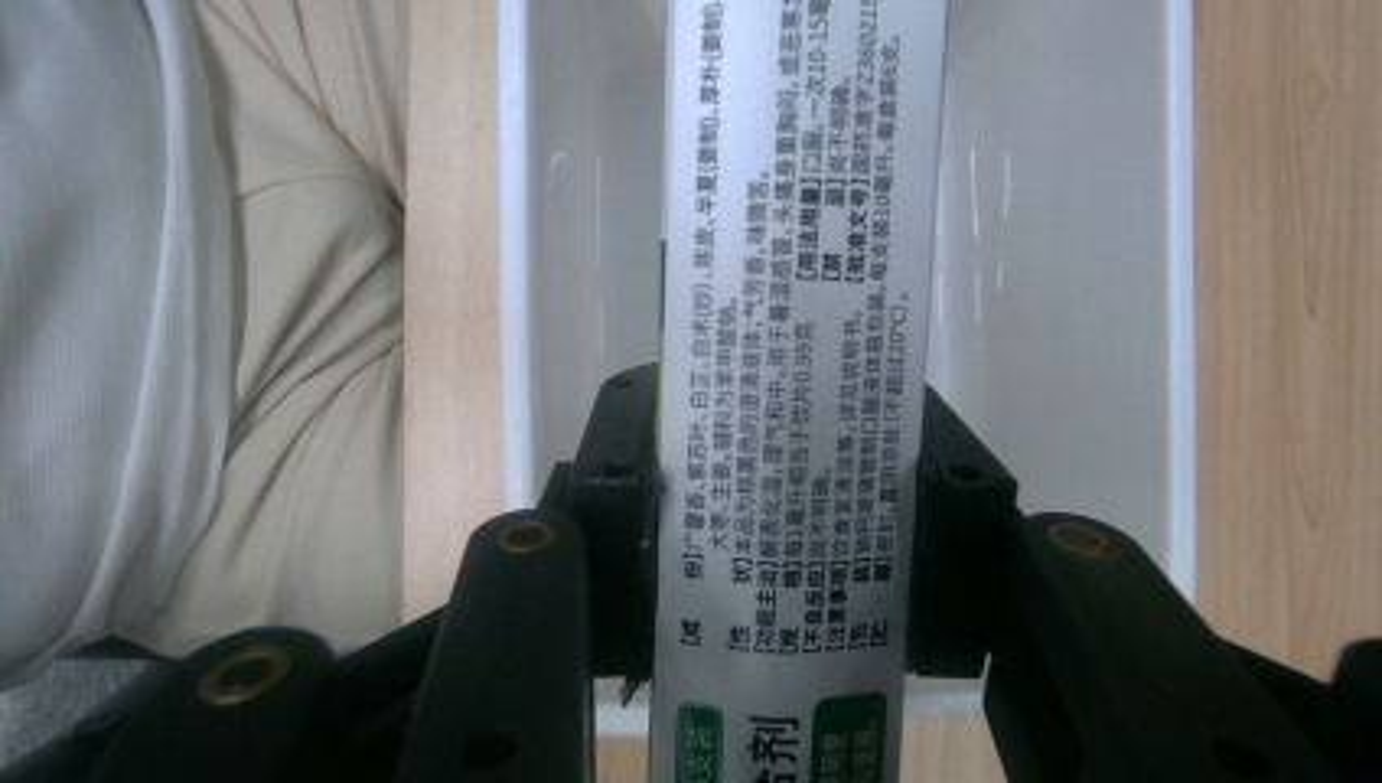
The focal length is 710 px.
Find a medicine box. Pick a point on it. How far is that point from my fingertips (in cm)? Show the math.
Where the fingertips would meet: at (746, 432), depth ≈ 11.2 cm
Medicine box: at (796, 327), depth ≈ 7.4 cm
Ahead = object depth - fingertip depth = 7.4 - 11.2 = -3.8 cm
Right of the fingertips ≈ 0.2 cm
Down from the fingertips ≈ -1.3 cm
Total distance = √(ahead² + right² + down²) = √((-3.8)² + 0.2² + (-1.3)²) = 4.0 cm
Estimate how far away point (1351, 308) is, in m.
0.326
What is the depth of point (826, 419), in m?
0.075
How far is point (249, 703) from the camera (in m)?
0.055
